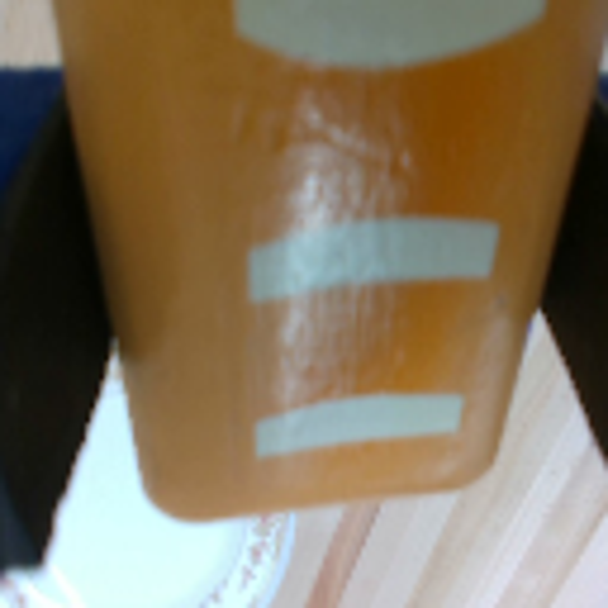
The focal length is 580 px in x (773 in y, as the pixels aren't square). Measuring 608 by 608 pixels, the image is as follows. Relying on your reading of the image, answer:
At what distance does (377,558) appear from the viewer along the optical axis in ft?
1.801

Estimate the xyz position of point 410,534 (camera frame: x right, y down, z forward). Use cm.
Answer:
(9.7, 16.0, 54.2)

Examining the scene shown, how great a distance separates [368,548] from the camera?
0.541 m

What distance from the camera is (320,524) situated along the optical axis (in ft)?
1.701

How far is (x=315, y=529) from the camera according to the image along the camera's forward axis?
0.520 meters

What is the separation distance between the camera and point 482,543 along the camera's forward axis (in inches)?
22.06

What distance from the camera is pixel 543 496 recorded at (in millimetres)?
545

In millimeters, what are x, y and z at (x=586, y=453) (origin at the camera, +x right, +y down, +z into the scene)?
(252, 101, 529)

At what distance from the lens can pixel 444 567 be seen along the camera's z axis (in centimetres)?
56.8

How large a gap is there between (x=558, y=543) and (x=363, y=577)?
0.634ft

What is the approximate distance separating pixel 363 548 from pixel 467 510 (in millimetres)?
99

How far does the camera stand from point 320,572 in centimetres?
54.4

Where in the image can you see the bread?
(320, 239)

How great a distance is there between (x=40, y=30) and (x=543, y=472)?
47.3 centimetres

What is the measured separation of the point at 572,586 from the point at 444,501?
0.190 m
